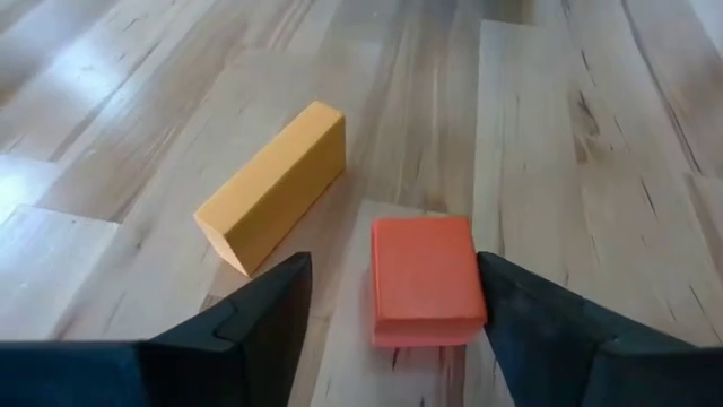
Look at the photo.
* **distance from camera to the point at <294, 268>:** 0.092 m.
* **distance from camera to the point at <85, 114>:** 0.171 m.
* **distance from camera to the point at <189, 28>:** 0.211 m.
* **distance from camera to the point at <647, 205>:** 0.147 m.
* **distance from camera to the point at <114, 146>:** 0.161 m.
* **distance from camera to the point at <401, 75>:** 0.190 m.
